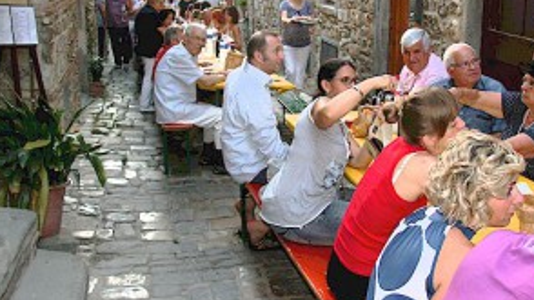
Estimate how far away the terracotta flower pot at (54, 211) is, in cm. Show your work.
Opposite edges: (58, 184), (48, 238)
Actual size ≈ 37.1 cm
Size in the image = √((58 - 48)² + (238 - 184)²) = 55 px
Focal length ≈ 640 px
Depth = focal length × actual size / size in the image = 640 × 37.1 / 55 = 431.7 cm
